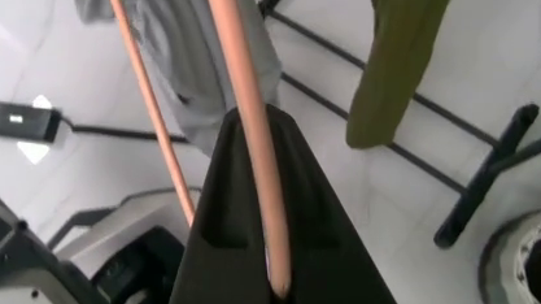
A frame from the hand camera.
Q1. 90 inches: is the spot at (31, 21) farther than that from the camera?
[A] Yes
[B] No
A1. B

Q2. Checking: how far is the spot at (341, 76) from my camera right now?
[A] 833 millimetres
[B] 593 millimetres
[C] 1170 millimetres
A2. C

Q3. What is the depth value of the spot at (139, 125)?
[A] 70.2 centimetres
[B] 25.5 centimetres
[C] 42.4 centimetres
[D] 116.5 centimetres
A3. D

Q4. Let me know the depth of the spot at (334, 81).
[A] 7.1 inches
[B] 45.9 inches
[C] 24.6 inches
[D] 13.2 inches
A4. B

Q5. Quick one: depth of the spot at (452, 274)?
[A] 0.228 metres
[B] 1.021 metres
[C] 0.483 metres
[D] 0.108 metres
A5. B

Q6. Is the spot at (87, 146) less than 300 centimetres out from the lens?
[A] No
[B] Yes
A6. B

